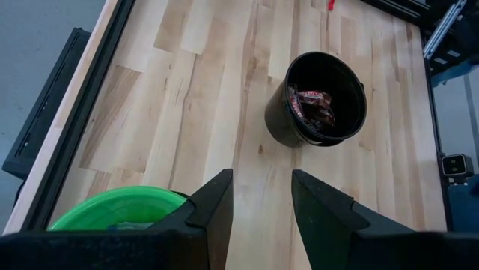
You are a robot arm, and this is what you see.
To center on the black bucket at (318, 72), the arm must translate right.
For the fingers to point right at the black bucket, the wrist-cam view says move up.
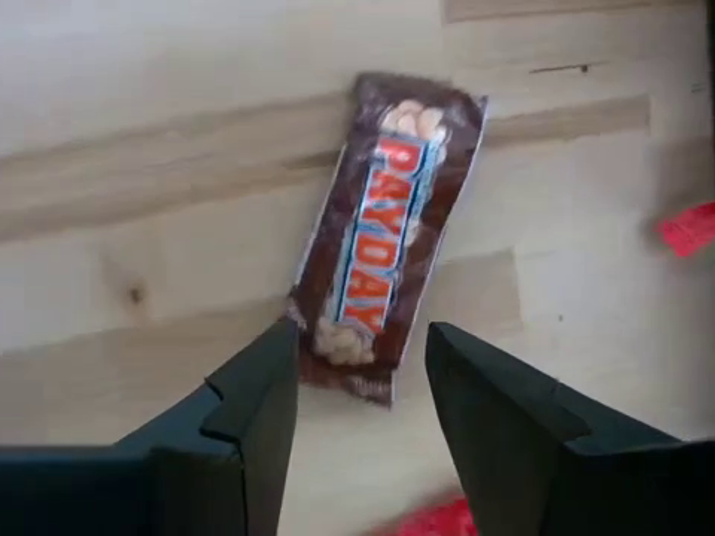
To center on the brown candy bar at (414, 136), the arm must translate right.
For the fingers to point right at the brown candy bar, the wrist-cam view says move up.
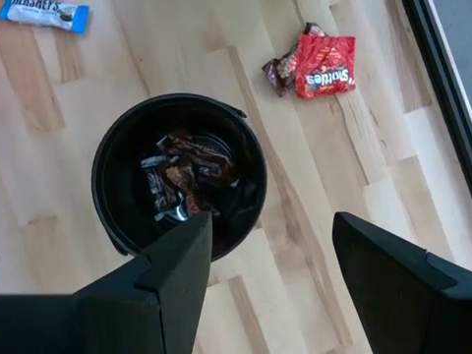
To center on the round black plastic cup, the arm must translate left.
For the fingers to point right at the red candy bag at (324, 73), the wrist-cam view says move up.
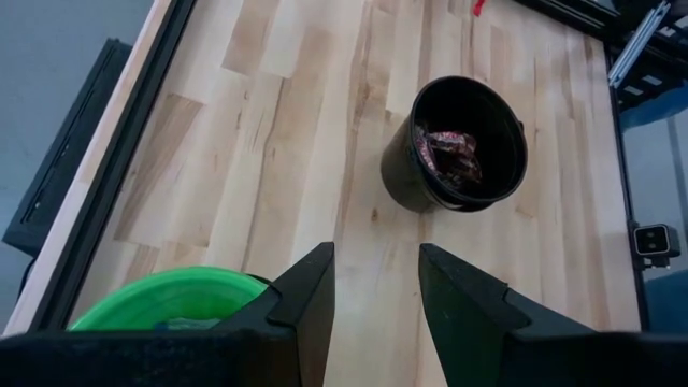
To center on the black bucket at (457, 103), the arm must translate right.
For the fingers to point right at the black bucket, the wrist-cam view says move up.
